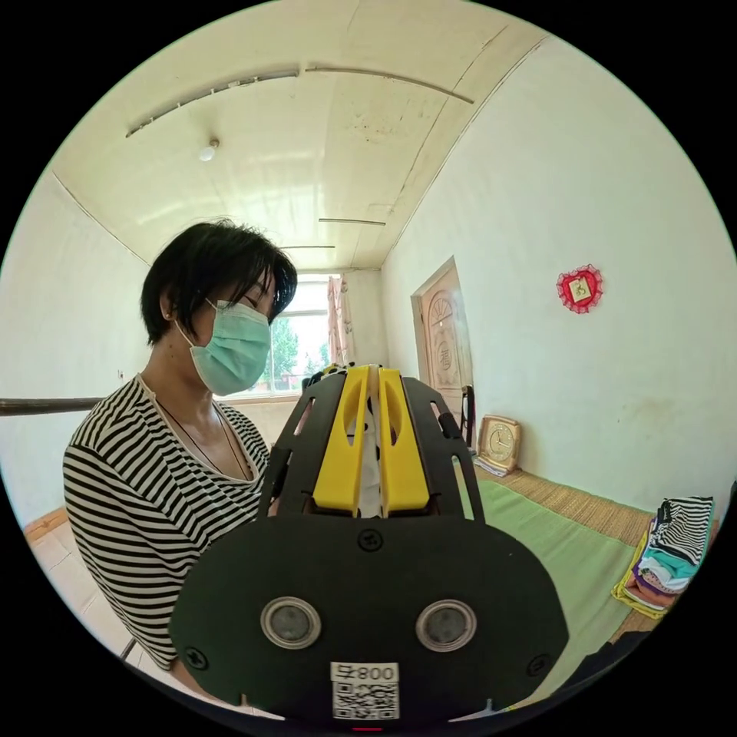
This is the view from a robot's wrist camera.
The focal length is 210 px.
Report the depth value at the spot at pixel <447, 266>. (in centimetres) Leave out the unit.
169
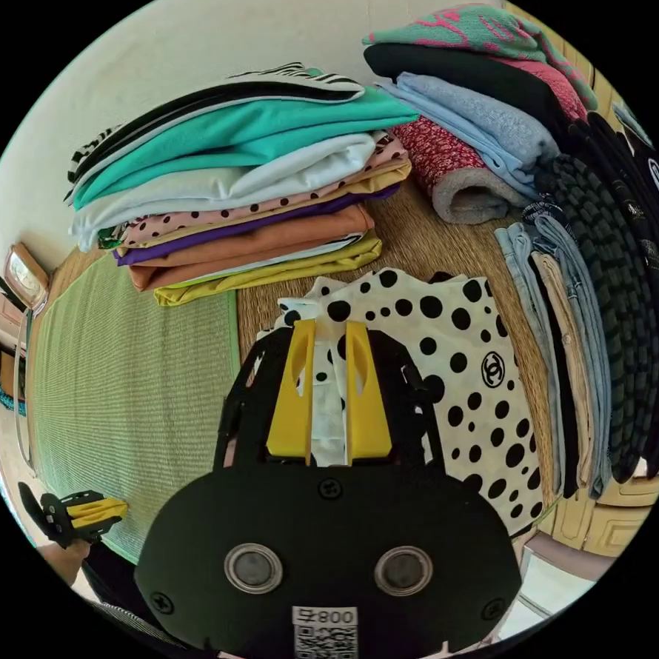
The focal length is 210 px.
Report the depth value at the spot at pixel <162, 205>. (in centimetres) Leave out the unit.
10
